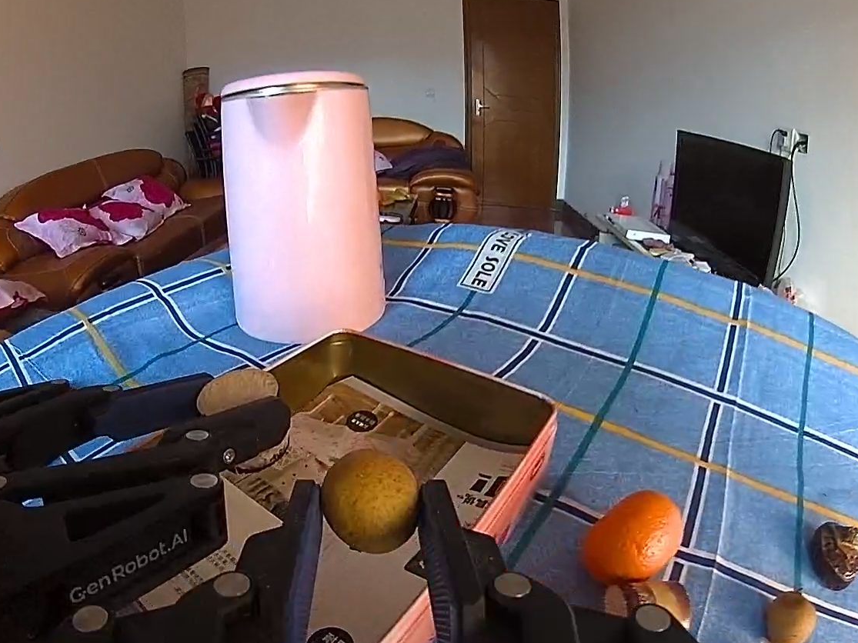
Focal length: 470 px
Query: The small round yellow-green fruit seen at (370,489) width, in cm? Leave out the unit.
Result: 2.3
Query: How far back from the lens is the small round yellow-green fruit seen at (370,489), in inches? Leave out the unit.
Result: 4.3
